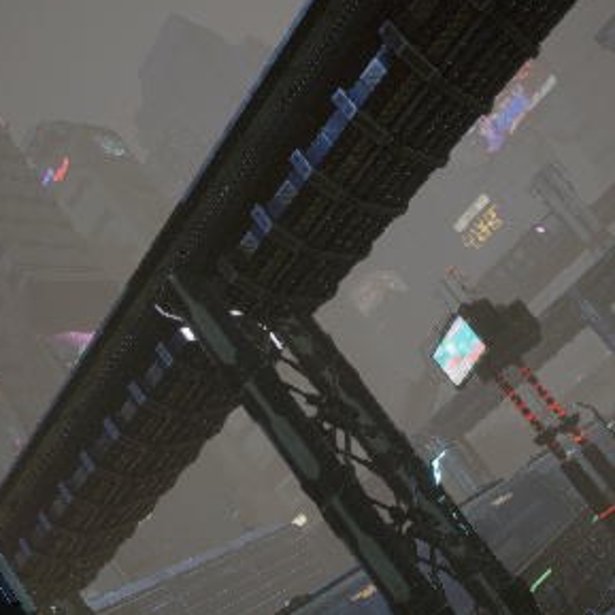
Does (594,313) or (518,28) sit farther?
(594,313)

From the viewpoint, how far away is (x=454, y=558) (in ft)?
47.2

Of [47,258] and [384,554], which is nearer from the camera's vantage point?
[384,554]

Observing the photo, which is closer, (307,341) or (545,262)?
(307,341)

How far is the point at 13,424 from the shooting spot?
60.1 m

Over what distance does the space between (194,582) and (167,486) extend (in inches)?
1033

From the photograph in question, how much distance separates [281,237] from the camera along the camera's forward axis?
1394cm

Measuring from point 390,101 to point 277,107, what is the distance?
2.26 metres

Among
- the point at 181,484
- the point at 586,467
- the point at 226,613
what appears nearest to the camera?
the point at 586,467

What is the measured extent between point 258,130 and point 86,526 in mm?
11542

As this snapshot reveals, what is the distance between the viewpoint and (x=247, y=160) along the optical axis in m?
14.1

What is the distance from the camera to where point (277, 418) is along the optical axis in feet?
45.9

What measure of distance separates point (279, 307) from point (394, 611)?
687 centimetres

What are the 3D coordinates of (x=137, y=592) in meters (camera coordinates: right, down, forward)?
(-9.83, 16.75, 40.07)

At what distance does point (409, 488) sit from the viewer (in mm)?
15069

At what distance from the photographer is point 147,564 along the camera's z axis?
192ft

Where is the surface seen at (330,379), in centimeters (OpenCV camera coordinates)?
(61, 178, 1647)

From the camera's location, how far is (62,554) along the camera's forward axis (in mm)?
19602

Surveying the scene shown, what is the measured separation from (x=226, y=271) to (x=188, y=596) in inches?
1280

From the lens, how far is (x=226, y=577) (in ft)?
143

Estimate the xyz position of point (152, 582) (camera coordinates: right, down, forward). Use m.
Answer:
(-9.25, 16.64, 41.30)

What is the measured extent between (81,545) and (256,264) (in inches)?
407

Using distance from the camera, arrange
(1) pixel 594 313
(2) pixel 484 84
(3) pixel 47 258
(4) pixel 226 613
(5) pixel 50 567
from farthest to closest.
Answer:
(3) pixel 47 258
(4) pixel 226 613
(1) pixel 594 313
(5) pixel 50 567
(2) pixel 484 84
